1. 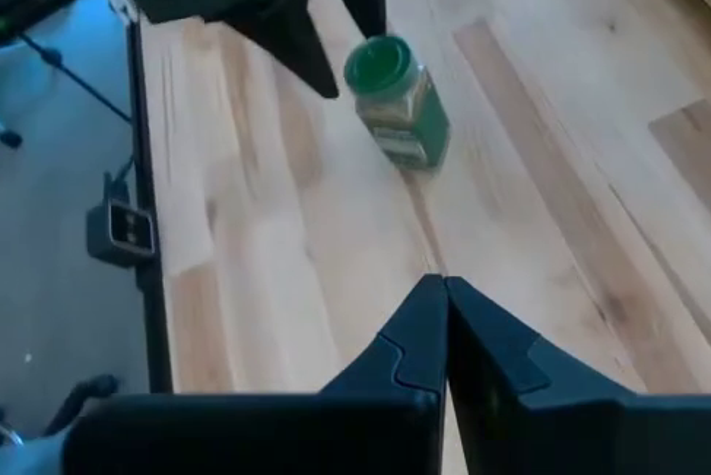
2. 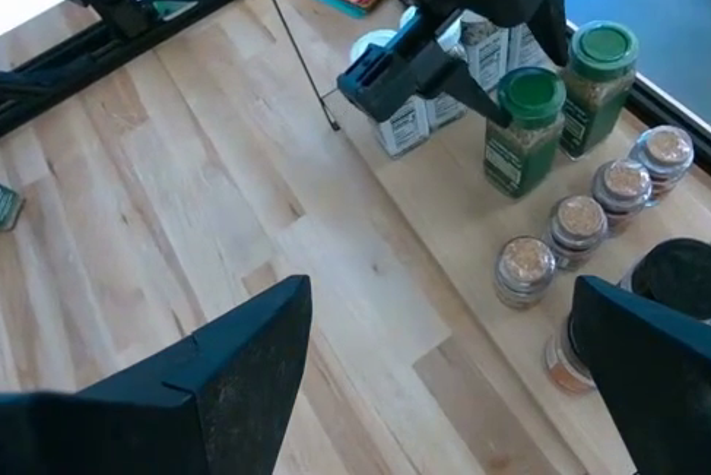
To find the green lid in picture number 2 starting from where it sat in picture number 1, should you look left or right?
Right
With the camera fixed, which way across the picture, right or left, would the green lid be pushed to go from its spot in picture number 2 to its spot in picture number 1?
Left
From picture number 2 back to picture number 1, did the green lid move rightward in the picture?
No
